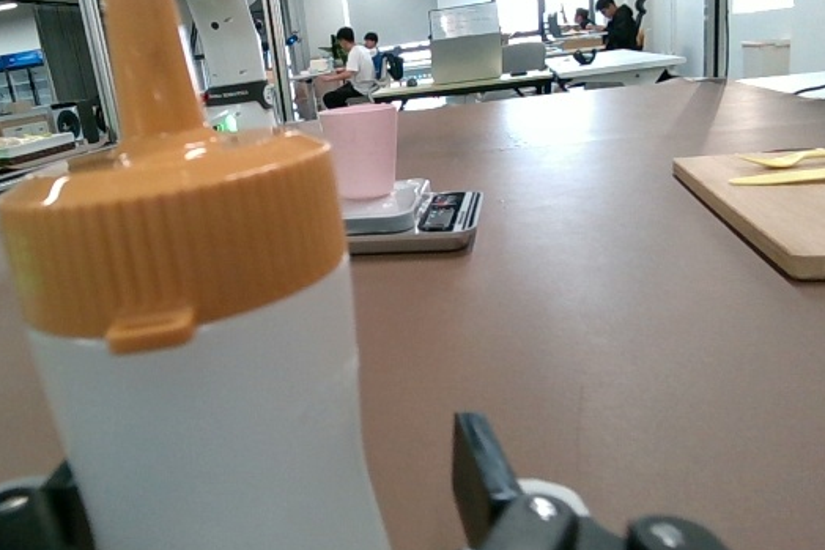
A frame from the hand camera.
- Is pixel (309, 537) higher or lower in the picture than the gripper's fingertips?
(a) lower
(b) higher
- a
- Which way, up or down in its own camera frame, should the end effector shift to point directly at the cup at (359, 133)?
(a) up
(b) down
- a
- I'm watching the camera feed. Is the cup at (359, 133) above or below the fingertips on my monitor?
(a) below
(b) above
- b
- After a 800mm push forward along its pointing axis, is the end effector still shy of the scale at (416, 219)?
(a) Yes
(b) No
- b
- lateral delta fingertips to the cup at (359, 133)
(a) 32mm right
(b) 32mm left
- a
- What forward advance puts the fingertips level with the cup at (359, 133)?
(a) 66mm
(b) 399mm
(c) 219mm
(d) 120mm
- b
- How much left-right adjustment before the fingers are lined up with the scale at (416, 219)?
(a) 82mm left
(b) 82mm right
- b
